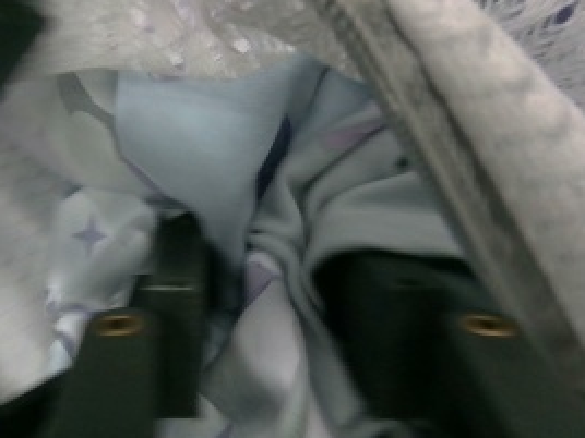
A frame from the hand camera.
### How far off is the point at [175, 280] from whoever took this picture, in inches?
About 3.0 in.

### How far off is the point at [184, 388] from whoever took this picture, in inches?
About 2.8 in.

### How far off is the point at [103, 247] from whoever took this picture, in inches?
About 3.8 in.

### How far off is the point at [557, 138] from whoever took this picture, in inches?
About 2.8 in.

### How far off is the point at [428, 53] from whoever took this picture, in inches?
About 2.7 in.

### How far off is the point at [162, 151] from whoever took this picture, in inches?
About 3.6 in.

